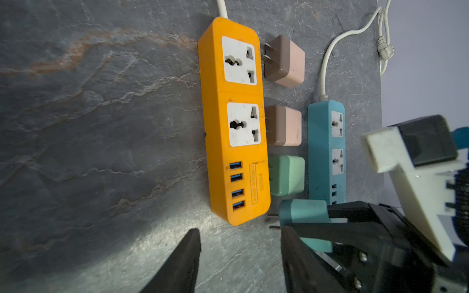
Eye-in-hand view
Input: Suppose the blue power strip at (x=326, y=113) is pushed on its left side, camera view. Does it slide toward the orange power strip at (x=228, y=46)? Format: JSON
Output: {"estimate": "no"}
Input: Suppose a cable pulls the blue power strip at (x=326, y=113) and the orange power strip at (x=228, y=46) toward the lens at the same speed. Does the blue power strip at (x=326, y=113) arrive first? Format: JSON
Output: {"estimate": "no"}
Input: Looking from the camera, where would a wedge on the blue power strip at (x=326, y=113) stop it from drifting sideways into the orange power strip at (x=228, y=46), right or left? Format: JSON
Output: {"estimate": "left"}
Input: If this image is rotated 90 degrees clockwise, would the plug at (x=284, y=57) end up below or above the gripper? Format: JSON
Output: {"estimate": "below"}
